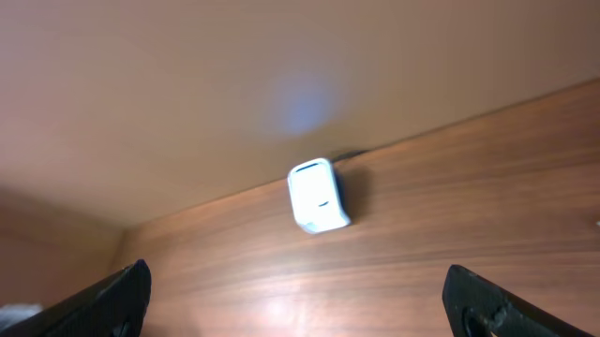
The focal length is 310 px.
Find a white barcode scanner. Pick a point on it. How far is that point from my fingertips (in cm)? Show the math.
Where the fingertips would meet: pixel (296, 279), depth: about 9.5 cm
White barcode scanner: pixel (320, 214), depth: about 56.2 cm
Ahead = object depth - fingertip depth = 56.2 - 9.5 = 46.7 cm
Right of the fingertips: about 4.3 cm
Down from the fingertips: about 5.3 cm
Distance = sqrt(ahead^2 + right^2 + down^2) = sqrt(46.7^2 + 4.3^2 + 5.3^2) = 47.2 cm
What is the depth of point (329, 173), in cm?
56.9
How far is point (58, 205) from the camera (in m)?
0.922
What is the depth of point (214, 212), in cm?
83.7
